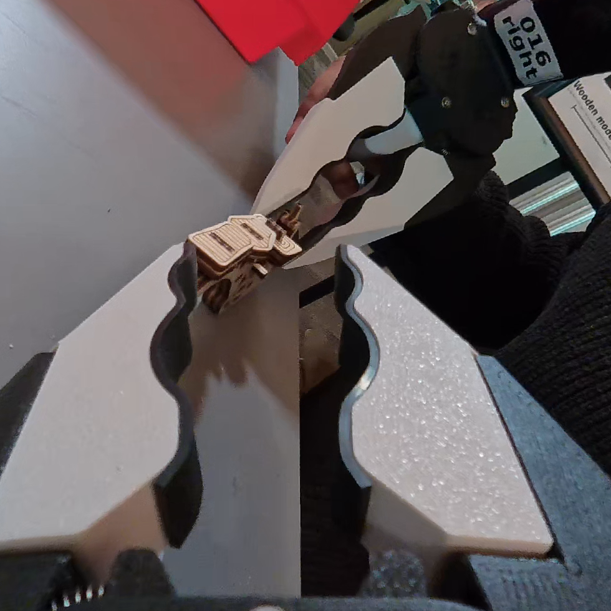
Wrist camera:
1. Work out how far the spot at pixel (456,238) is from the camera's viewpoint.
Roughly 37.6 centimeters.
2. depth from camera for the spot at pixel (595,357)
Roughly 23.9 centimeters.
3. Estimate the camera's range to the spot at pixel (276,174).
Roughly 21.0 centimeters.
4. How far is the spot at pixel (456,238) located from the spot at pixel (326,1)?
Roughly 18.2 centimeters.
5. Depth ordering question: the spot at pixel (327,362) in front of the spot at pixel (467,355) relative to the camera? Reply YES or NO.
NO.
6. i need the depth for the spot at pixel (326,1)
Roughly 31.1 centimeters.
7. I'd like to know the distance between the spot at pixel (595,357) and the spot at pixel (467,355).
Roughly 17.7 centimeters.
